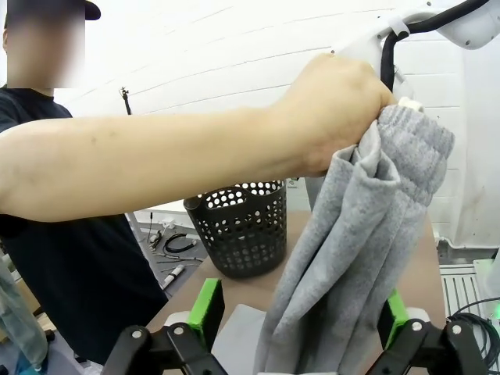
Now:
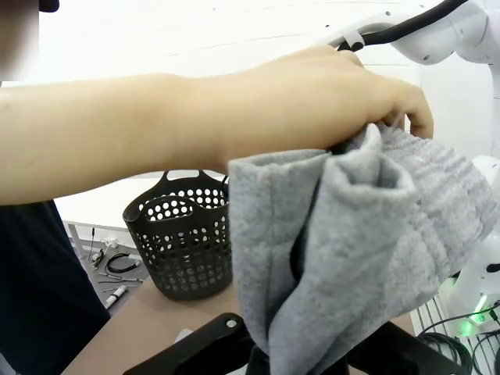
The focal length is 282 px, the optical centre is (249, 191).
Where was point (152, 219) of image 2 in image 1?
[210, 205]
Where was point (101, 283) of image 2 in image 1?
[160, 263]
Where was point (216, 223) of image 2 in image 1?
[268, 207]
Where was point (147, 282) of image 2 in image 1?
[206, 262]
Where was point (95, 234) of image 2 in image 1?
[153, 217]
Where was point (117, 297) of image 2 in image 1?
[175, 276]
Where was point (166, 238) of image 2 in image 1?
[224, 222]
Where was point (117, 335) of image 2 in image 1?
[179, 310]
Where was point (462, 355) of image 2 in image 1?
[492, 338]
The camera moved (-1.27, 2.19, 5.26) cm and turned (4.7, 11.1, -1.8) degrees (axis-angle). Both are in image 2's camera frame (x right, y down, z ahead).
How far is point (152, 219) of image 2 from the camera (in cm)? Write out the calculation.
In image 1: (210, 205)
Lens distortion: small
Corrected for the turn = (210, 205) rotated by (-4.7, -11.1, 1.8) degrees = (151, 227)
Disparity in y = 227 - 219 = 8 px, too small to triangulate
Depth ≈ 62.8 cm
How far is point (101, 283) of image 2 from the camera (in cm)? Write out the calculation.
In image 1: (160, 263)
Lens distortion: too large to triangulate
Depth ≈ 193.6 cm
